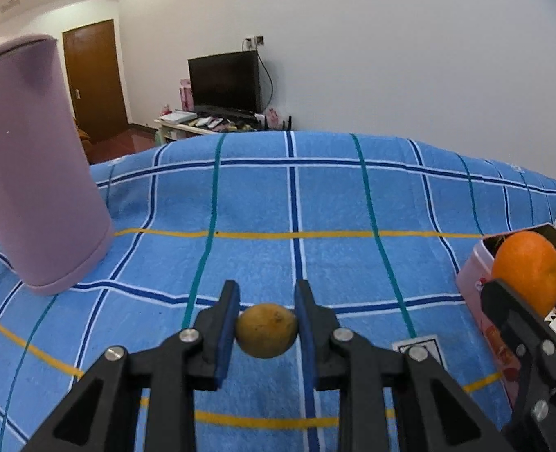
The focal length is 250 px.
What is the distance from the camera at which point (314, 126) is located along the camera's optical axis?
1.483 metres

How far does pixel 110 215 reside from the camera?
0.852 feet

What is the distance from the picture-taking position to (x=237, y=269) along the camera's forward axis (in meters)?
0.198

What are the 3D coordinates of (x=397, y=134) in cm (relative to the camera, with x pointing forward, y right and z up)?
(116.1, 64.1, 48.0)

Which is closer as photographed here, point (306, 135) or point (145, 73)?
point (306, 135)

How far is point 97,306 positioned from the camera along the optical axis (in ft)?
0.492

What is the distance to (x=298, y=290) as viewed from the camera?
113mm

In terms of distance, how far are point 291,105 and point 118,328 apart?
5.330 ft

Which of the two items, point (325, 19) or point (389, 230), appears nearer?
point (389, 230)

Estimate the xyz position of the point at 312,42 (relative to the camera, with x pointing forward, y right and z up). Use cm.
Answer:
(116.6, 21.4, 106.8)

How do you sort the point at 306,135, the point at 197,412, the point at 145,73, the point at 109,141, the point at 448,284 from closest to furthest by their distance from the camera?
the point at 197,412
the point at 448,284
the point at 306,135
the point at 145,73
the point at 109,141

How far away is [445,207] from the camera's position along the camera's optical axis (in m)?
0.245

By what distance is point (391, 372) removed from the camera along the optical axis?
0.064 m

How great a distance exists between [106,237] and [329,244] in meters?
0.223

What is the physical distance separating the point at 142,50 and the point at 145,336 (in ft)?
11.824

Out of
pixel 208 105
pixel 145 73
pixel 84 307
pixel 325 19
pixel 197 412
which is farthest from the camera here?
pixel 145 73

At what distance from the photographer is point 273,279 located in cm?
19.2

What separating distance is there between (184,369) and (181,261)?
14.9cm

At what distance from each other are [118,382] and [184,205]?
21.5 centimetres

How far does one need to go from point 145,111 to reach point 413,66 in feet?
11.062

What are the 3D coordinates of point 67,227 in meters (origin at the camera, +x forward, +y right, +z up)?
(0.164, -0.185, -0.002)

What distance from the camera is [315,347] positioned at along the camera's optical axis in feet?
0.244

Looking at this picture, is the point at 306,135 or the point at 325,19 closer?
the point at 306,135
